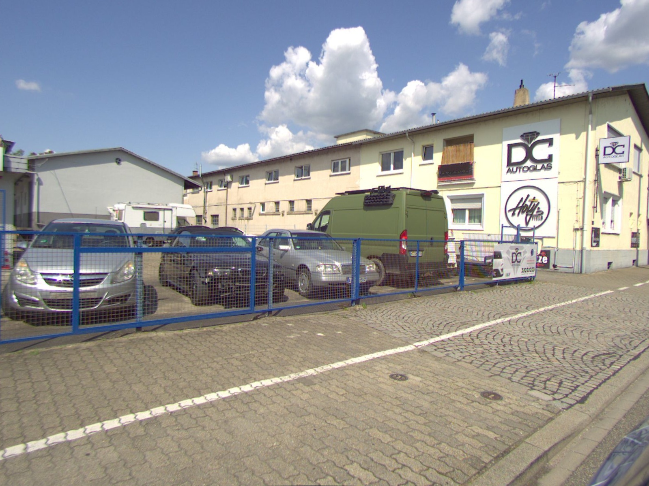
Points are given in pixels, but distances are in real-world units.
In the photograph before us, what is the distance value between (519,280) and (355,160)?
1615 centimetres

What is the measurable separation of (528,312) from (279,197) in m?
27.2

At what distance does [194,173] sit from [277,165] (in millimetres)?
23597

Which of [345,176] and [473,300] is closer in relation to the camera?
[473,300]

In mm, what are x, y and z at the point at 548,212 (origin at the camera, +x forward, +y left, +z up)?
(18207, -9971, 1325)

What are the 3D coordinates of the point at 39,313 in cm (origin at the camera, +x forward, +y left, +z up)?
(519, 374, -89)

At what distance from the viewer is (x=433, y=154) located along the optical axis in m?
22.9

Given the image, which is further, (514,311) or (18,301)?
(514,311)

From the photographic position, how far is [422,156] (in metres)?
23.1

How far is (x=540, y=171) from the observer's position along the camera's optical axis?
18.4m

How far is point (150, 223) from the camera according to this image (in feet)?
85.0

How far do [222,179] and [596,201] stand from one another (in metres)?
33.1

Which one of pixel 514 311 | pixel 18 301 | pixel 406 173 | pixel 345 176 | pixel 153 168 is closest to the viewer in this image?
pixel 18 301

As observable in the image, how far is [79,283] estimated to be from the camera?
451 cm

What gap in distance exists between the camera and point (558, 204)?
17912 mm

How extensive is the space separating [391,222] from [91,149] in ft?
90.3

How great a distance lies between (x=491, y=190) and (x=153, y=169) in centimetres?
2594

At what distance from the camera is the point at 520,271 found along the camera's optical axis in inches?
495

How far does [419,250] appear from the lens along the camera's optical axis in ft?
30.5

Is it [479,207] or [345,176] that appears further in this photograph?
[345,176]

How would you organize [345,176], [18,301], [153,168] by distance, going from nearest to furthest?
[18,301] < [345,176] < [153,168]

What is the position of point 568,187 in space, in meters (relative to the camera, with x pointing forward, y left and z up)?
(17.67, -10.50, 2.32)

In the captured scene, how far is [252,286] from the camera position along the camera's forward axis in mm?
6058
